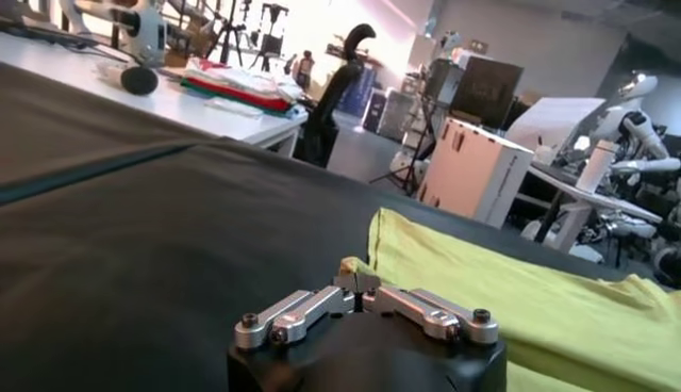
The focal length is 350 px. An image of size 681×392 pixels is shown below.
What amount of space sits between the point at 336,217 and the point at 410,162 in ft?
11.703

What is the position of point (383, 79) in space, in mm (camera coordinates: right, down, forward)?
(885, -2432, 7215)

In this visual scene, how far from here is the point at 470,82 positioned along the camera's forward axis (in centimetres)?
207.6

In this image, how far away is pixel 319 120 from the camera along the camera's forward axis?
5.821 ft

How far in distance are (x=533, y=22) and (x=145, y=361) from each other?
8.211 metres

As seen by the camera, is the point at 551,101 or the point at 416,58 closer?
the point at 551,101

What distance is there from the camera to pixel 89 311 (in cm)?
19.8

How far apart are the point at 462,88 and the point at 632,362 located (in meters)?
2.027

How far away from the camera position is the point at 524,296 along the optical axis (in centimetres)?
37.0

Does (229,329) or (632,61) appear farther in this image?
(632,61)

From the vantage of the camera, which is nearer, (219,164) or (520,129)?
(219,164)

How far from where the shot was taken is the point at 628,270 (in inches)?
126.04

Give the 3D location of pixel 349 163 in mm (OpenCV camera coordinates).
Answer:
(96, -370, 3831)

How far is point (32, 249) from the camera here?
227 mm

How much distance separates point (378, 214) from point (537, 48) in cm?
789.4

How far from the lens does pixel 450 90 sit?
292.9 centimetres

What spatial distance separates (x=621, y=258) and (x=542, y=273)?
403.3 centimetres

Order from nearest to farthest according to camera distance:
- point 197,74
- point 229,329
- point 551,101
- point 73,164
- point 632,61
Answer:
point 229,329 → point 73,164 → point 197,74 → point 551,101 → point 632,61

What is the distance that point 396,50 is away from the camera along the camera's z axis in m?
6.984

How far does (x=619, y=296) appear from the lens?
0.426 metres

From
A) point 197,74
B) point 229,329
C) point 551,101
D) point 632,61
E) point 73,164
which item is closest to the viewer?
point 229,329

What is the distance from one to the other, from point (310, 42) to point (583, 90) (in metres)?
5.453

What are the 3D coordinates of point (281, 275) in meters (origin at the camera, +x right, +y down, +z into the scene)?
(-0.048, 0.063, 0.286)
